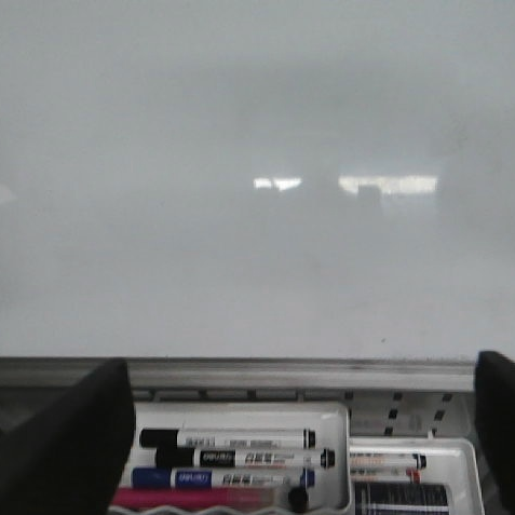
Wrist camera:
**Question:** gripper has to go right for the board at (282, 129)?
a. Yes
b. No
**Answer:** b.

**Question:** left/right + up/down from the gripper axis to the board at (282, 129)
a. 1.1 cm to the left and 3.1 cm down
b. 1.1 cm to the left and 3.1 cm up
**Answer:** b.

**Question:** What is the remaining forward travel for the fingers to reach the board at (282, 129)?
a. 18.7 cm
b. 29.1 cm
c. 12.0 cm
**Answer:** a.

